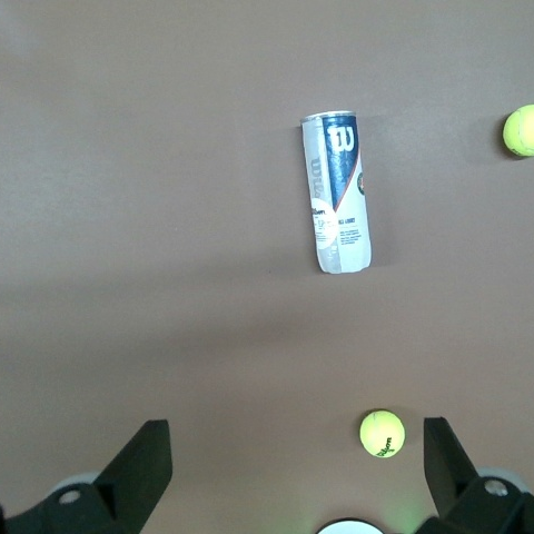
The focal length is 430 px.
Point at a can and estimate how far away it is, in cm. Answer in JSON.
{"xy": [332, 150], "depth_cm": 54.7}
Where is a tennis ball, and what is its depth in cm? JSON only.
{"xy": [530, 132], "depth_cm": 55.1}
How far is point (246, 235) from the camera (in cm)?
64.3
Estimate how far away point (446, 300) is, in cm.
65.3
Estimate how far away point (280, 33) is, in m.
0.59
